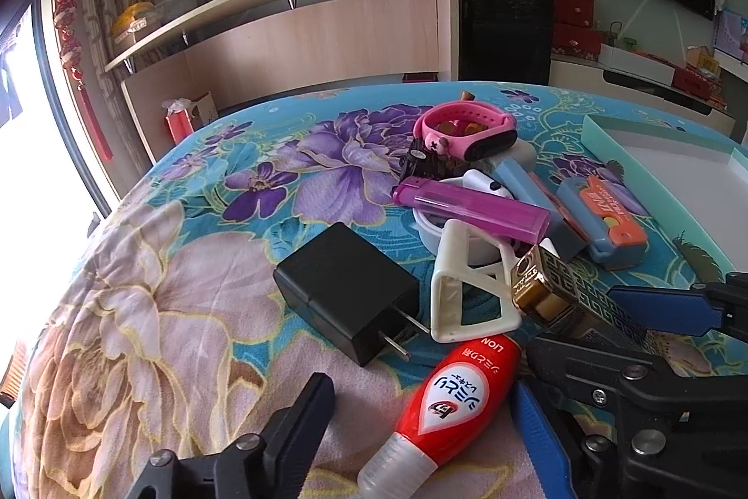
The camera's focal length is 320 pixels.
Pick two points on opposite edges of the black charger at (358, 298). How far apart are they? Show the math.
Actual size ≈ 5.7 cm
Opposite edges: (301, 246), (398, 334)
Apparent size = √((398 − 301)² + (334 − 246)²) = 131 px
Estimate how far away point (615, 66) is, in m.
0.999
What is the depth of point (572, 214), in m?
0.171
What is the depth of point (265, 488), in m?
0.061
